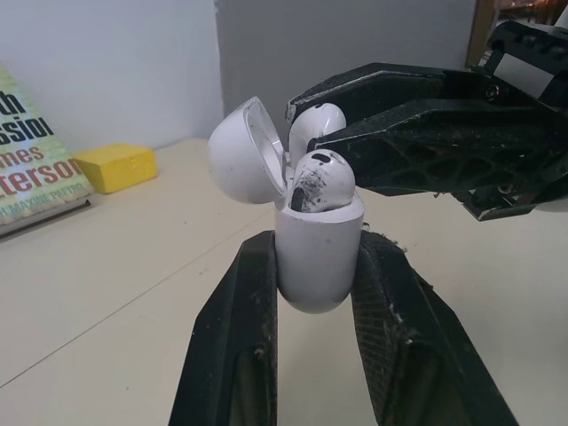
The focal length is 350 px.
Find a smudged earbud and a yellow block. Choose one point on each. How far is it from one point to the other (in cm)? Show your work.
Smudged earbud: pixel (321, 183), depth ≈ 7.3 cm
Yellow block: pixel (115, 165), depth ≈ 52.8 cm
Offset in the image plane ≈ 27.5 cm
Depth offset = 52.8 − 7.3 = 45.5 cm
Straight-line distance = √(offset in the image plane² + depth offset²) = √(27.5² + 45.5²) = 53.2 cm
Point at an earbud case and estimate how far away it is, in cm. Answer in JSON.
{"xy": [318, 258], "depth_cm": 7.5}
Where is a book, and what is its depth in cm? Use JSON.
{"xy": [35, 169], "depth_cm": 45.2}
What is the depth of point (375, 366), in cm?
6.9
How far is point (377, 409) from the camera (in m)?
0.071
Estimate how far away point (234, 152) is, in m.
0.069
